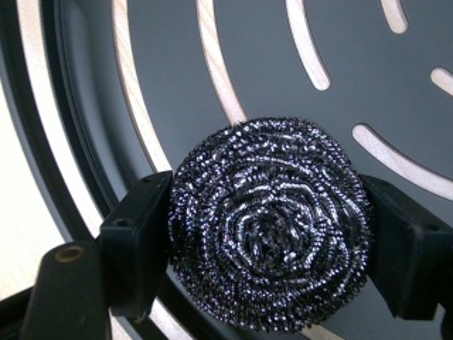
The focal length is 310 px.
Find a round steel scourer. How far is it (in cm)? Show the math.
Location: (271, 206)
Edges: (169, 224), (367, 224)
Size in the image = 367 − 169 = 198 px
Physical size ≈ 4.8 cm
Distance = focal length × physical size / size in the image = 310 × 4.8 / 198 = 7.5 cm
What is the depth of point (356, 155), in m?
0.133
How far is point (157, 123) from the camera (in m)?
0.141
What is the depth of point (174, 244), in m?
0.077
